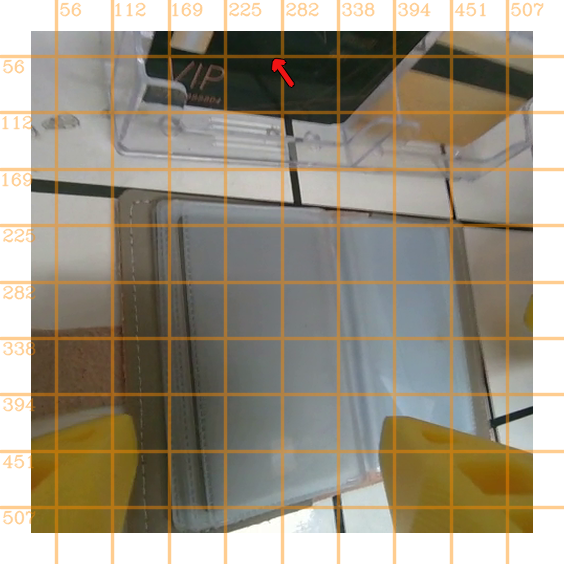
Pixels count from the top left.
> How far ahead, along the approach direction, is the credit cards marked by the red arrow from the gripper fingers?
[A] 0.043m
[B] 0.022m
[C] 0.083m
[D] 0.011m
C
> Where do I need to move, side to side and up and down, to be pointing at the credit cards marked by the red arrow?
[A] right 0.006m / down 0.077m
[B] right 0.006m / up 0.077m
B
